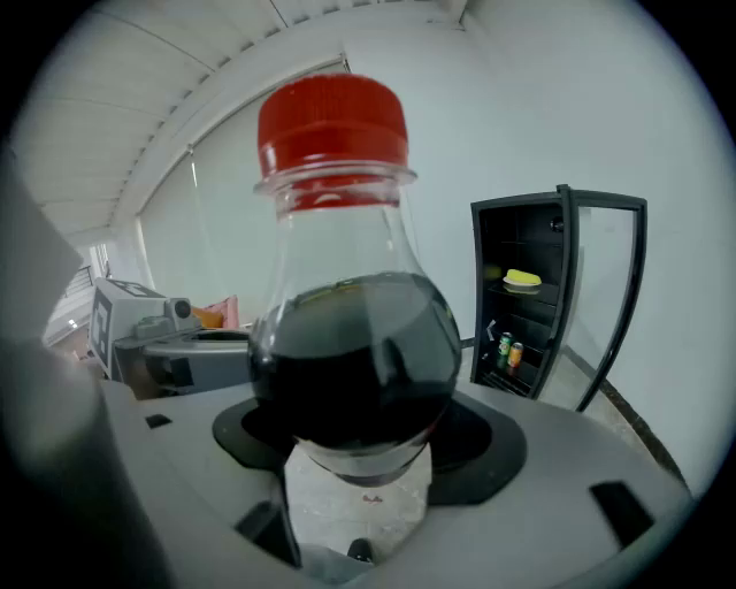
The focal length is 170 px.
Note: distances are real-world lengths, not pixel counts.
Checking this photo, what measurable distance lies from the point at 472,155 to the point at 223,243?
2.086m

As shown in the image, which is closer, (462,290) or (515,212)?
(515,212)

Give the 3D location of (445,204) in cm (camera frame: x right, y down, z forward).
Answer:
(46.7, -53.6, 93.9)

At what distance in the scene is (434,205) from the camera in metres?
0.954

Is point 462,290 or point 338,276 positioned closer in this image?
point 338,276

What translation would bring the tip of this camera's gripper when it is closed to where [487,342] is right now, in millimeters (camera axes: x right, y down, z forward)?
(641, 214, 701)

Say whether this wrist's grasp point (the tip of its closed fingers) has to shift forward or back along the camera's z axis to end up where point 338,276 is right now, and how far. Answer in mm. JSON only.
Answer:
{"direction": "back", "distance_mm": 46}

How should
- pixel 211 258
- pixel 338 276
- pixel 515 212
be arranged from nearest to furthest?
1. pixel 338 276
2. pixel 515 212
3. pixel 211 258

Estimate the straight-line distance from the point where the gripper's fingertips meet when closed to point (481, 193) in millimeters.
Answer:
1225

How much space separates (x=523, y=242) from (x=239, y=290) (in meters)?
2.177

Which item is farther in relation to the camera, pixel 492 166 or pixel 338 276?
pixel 492 166

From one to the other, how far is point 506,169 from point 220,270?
2.474 m

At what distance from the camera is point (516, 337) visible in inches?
31.97

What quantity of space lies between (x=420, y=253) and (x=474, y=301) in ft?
1.739

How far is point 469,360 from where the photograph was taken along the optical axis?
3.758 ft

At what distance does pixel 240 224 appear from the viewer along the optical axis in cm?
125.8

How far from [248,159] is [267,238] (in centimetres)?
71.1

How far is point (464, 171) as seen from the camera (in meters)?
0.845

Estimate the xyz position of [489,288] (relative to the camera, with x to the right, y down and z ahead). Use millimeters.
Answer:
(555, -19, 707)

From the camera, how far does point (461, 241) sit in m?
1.000

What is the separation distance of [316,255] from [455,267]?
1178 millimetres

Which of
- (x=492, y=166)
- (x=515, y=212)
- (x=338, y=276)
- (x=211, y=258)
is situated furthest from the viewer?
(x=211, y=258)

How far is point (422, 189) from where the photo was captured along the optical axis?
36.68 inches

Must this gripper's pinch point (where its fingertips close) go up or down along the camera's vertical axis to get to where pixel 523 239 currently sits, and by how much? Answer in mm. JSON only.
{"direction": "up", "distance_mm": 313}

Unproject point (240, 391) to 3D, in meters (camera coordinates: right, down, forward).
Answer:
(-0.061, 0.048, 0.066)

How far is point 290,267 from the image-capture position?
6.2cm

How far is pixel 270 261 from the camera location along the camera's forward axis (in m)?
1.356
